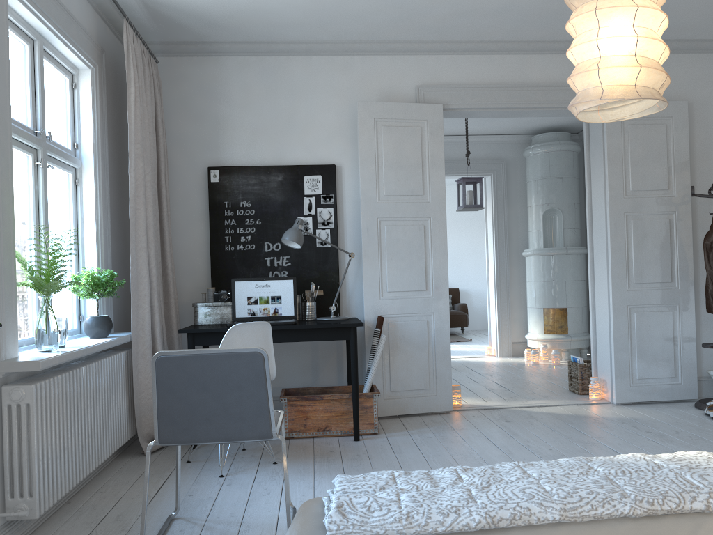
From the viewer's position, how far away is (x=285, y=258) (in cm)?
461

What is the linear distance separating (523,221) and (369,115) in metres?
3.96

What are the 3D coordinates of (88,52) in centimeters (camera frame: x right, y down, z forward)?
(-157, -133, 362)

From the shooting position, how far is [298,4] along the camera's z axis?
3.98 meters

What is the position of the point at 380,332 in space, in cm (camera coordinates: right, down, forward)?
(17, 39, 447)

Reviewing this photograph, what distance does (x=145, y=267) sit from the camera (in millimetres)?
3813

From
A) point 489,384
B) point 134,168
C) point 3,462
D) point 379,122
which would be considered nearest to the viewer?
point 3,462

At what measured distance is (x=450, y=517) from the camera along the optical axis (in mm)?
1141

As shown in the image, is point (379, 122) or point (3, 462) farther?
point (379, 122)

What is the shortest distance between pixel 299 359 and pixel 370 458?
1.28 metres

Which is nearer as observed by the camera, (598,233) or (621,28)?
(621,28)

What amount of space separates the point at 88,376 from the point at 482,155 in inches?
235

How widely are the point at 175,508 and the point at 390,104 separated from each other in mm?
3147

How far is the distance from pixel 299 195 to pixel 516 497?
12.0 feet

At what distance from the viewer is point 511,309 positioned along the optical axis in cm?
789

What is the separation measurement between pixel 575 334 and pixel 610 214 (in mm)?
2858

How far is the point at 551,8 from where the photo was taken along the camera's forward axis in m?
4.16

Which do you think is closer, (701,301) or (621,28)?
(621,28)

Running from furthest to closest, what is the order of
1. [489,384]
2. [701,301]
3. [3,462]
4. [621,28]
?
[489,384], [701,301], [3,462], [621,28]

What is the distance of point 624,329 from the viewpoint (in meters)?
4.77

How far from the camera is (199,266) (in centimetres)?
462

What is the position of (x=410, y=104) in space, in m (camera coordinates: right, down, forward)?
(0.40, -1.31, 4.63)

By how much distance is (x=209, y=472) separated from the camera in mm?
3397
